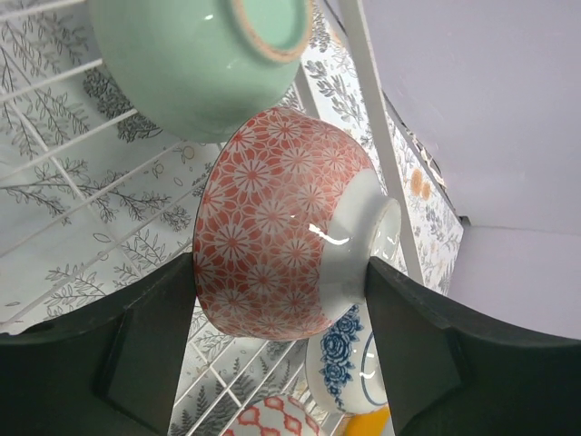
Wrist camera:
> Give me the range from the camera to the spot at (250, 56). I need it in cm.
16.3
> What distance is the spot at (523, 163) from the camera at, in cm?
50.7
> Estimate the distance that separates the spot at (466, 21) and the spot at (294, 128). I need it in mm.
297
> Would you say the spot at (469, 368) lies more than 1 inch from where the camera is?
Yes.
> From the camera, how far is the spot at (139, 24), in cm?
15.4
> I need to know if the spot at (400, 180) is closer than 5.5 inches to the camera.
No.
